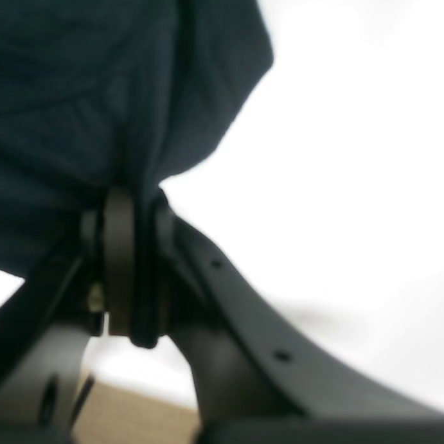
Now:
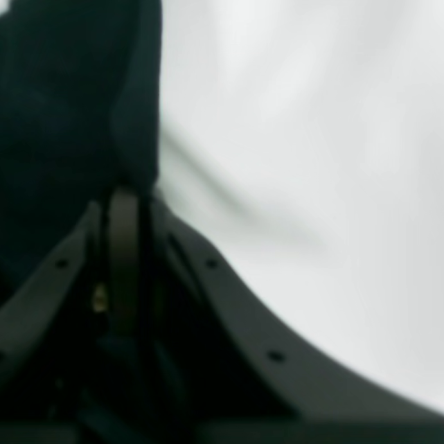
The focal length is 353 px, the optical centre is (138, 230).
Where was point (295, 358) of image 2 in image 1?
on the gripper
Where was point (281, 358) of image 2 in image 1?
on the gripper
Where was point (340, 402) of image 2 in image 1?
on the gripper
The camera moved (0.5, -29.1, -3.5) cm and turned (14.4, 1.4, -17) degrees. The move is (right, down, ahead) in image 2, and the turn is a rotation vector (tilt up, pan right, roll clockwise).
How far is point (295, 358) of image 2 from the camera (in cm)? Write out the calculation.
Match in image 1: it moves with the camera, so can't triangulate
Depth by eye ≈ 5.7 cm
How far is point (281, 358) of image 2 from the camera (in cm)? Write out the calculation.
Match in image 1: it moves with the camera, so can't triangulate
Depth by eye ≈ 5.8 cm
